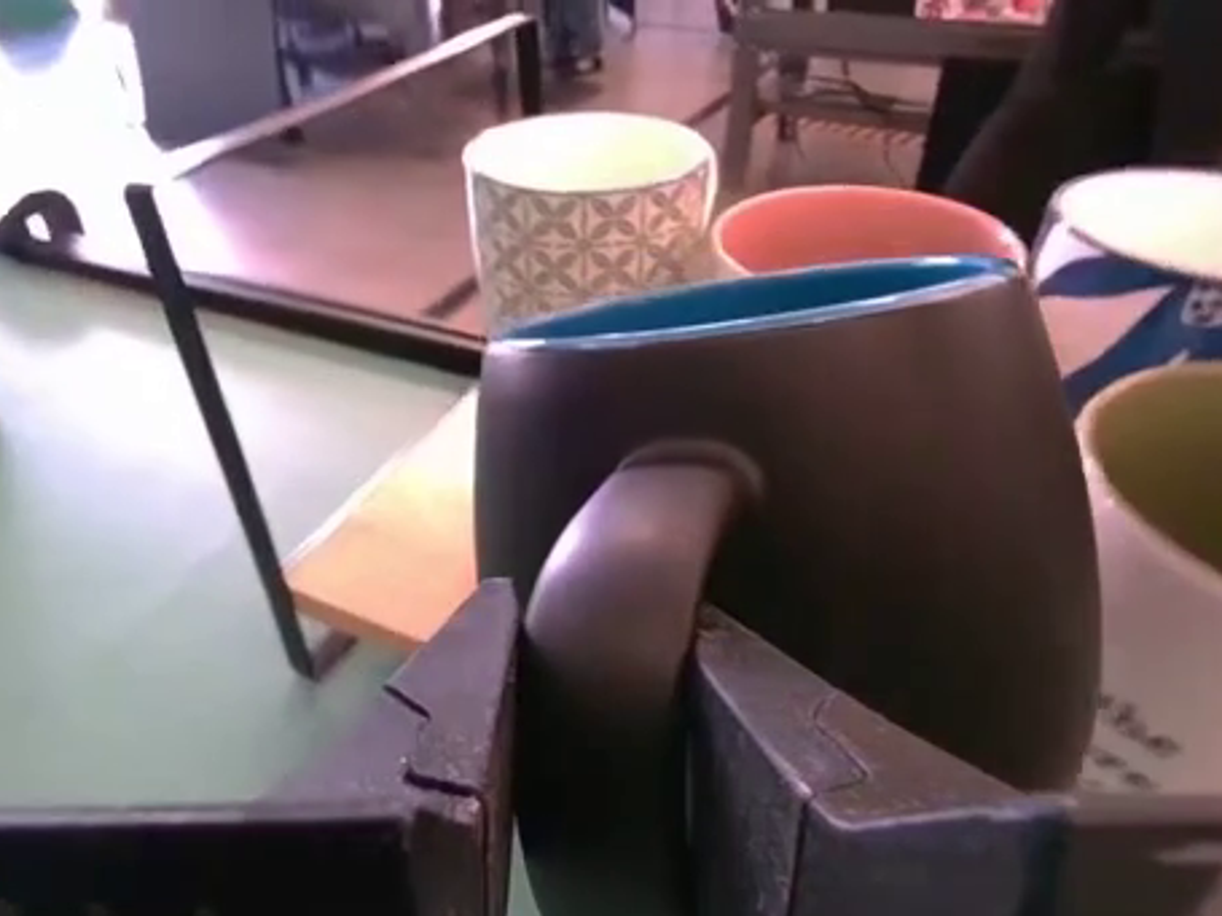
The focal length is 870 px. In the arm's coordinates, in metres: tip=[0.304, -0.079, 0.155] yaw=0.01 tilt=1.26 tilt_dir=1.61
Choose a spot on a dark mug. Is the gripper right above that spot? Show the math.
Dark mug: pixel (817, 511)
Spot straight below the gripper: (608, 632)
Offset right in the image ≈ 0.025 m
Offset up in the image ≈ 0.006 m
Image right, in the arm's axes = (cos(yaw), sin(yaw)) = (cos(0.01), sin(0.01)) = (1.000, 0.010)
Image up, in the arm's axes = (-sin(yaw), cos(yaw)) = (-0.010, 1.000)
Move = offset right · image right + offset up · image up = 0.025 · (1.000, 0.010) + 0.006 · (-0.010, 1.000) = (0.025, 0.006) m
New position = tip + move = (0.304, -0.079) + (0.025, 0.006) = (0.329, -0.073) m
Distance to move = √(0.025² + 0.006²) = 0.026 m
Lined up (within 0.02 m)? 0.026 ≥ 0.02, so no
